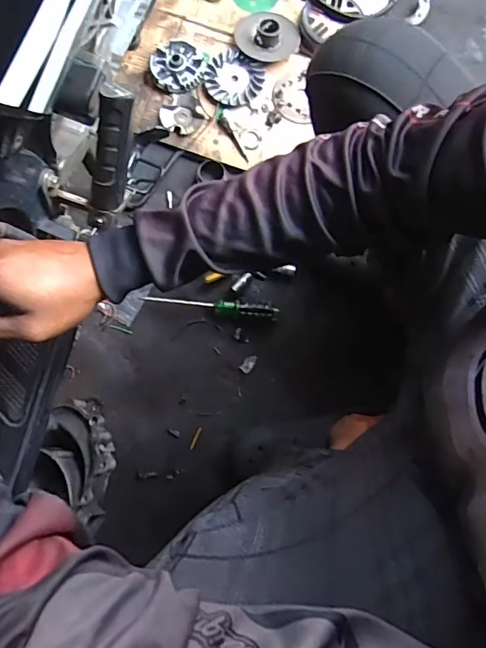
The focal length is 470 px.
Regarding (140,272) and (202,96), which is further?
(202,96)

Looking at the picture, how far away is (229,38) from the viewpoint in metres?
0.786

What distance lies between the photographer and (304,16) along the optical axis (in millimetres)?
757

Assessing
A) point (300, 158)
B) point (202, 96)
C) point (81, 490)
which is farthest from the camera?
point (202, 96)

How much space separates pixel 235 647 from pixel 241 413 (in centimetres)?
48.1

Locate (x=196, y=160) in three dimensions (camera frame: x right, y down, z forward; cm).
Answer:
(-8.5, -29.5, 79.0)

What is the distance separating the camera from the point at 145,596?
32.2cm

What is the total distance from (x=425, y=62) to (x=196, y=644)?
0.471 m

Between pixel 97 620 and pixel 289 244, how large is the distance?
26.6 cm

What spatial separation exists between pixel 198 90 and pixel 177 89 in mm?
39

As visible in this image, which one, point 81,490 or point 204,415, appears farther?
point 204,415

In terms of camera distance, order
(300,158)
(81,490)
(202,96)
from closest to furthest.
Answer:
1. (300,158)
2. (81,490)
3. (202,96)

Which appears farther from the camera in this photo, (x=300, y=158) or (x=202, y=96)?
(x=202, y=96)

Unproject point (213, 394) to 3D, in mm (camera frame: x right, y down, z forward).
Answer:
(-54, 100, 802)

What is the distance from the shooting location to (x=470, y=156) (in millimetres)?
295

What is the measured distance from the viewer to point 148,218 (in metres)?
0.368

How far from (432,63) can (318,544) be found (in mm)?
431

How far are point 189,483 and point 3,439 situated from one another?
13.32 inches

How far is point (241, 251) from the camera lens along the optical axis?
0.383 m

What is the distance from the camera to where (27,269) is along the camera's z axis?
13.71 inches

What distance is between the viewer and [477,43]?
0.833 m

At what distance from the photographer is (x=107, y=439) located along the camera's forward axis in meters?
0.665

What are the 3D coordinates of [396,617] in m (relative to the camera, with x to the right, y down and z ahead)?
(0.114, 0.217, 0.447)
